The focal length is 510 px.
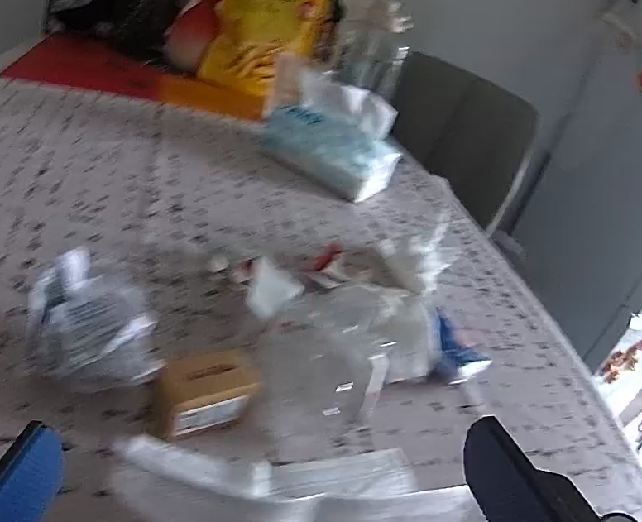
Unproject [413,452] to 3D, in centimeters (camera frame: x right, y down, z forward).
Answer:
(5.6, 11.0, 28.0)

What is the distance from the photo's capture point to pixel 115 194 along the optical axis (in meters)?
0.394

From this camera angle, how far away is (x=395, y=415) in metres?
0.301

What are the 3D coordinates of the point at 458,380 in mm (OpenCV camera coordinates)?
(96, 80, 334)

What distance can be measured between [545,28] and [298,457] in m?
1.363

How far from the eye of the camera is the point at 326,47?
0.831 metres

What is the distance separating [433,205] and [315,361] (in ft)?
1.421

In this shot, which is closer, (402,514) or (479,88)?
(402,514)

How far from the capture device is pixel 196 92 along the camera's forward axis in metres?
0.722

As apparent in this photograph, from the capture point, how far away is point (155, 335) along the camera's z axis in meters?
0.281

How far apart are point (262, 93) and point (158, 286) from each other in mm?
576

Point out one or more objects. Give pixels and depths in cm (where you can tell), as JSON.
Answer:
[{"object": "crumpled paper ball", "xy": [86, 324], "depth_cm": 20.7}, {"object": "clear crushed wrapper", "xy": [327, 366]}, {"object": "small brown box", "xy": [206, 395], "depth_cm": 22.1}, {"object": "white plastic bag", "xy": [294, 510], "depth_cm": 15.9}]

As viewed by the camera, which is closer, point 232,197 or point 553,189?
point 232,197

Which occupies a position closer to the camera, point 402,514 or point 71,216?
point 402,514

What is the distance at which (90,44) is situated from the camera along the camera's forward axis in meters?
0.801

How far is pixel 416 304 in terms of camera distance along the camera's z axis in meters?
0.325

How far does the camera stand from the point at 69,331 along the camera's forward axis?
20.3 centimetres

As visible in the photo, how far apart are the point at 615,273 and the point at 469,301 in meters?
0.971
